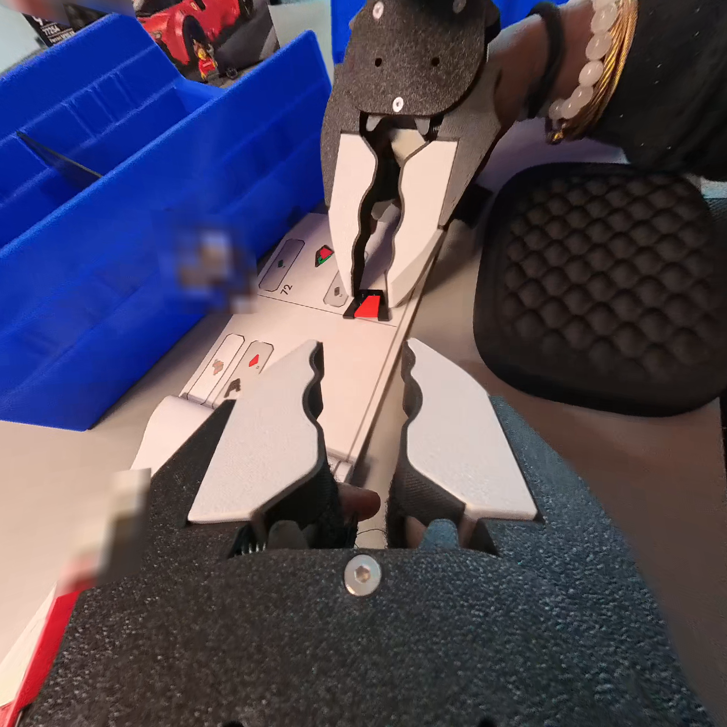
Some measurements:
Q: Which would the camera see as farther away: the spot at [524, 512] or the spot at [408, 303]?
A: the spot at [408, 303]
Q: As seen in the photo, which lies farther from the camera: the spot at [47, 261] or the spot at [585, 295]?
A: the spot at [585, 295]
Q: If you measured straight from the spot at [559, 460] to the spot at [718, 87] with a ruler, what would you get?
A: approximately 24.0 cm
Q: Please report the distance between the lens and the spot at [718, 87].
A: approximately 16.3 cm
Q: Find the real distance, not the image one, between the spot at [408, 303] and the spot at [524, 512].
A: approximately 16.2 cm
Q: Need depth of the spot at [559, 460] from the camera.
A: approximately 7.3 cm
